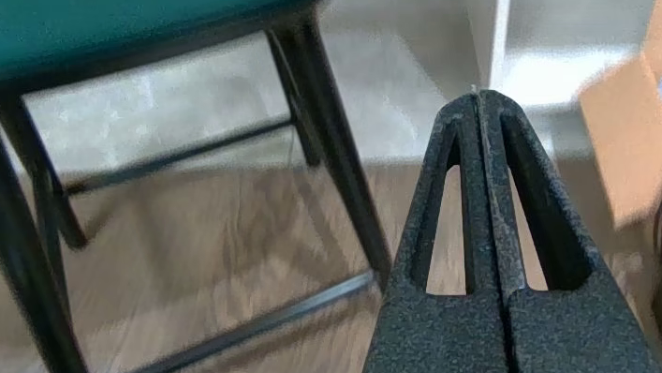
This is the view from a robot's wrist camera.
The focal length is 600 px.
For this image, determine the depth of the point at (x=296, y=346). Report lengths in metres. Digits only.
0.859
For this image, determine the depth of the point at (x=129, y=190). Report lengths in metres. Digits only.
1.102
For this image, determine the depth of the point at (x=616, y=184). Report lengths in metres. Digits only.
0.775
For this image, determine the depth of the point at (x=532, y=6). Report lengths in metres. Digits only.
1.189
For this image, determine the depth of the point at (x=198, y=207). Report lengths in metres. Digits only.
1.059
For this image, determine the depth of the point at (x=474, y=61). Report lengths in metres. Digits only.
1.250
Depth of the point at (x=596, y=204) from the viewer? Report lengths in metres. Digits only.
0.957
